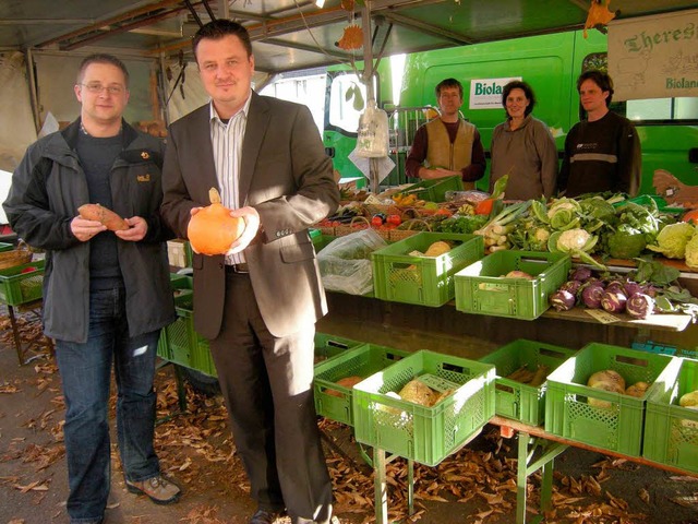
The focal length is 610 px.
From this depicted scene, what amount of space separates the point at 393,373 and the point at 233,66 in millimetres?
1577

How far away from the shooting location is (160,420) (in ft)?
14.6

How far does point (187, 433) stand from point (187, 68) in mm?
5445

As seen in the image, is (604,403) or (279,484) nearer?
(604,403)

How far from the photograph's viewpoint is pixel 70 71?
7070 millimetres

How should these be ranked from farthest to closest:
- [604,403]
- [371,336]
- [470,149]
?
1. [470,149]
2. [371,336]
3. [604,403]

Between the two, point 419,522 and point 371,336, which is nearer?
point 419,522

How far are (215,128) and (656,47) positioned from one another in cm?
455

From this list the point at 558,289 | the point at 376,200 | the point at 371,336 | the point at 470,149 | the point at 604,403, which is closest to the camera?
the point at 604,403

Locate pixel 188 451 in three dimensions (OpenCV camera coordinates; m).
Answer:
(-1.08, 1.27, 4.07)

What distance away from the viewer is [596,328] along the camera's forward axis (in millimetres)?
3385

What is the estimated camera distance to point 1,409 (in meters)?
4.91

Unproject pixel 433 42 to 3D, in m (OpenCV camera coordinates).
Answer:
(0.98, -2.56, 7.06)

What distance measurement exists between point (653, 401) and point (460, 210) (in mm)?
2111

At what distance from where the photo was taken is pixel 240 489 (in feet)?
11.8

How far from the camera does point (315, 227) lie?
15.1ft

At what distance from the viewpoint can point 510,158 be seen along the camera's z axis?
5.45m

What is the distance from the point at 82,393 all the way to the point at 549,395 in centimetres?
219

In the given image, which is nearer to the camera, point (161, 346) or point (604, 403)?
point (604, 403)

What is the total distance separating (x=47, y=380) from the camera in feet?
18.0

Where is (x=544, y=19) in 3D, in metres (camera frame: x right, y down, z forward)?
(1.95, -2.41, 6.03)

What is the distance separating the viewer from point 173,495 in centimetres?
347

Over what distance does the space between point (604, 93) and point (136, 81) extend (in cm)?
562
